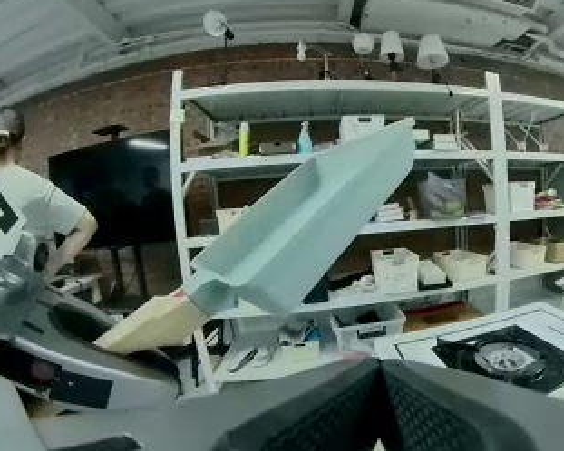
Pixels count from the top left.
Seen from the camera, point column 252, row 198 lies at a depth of 2.27 m.
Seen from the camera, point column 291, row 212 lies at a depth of 0.34 m.
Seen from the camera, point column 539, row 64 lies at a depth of 1.71 m.
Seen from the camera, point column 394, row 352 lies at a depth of 0.61 m.
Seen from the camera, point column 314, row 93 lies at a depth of 1.62 m.
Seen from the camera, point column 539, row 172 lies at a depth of 1.82 m.
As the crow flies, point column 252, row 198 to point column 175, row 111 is 0.89 m.
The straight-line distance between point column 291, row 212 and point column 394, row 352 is 0.51 m.
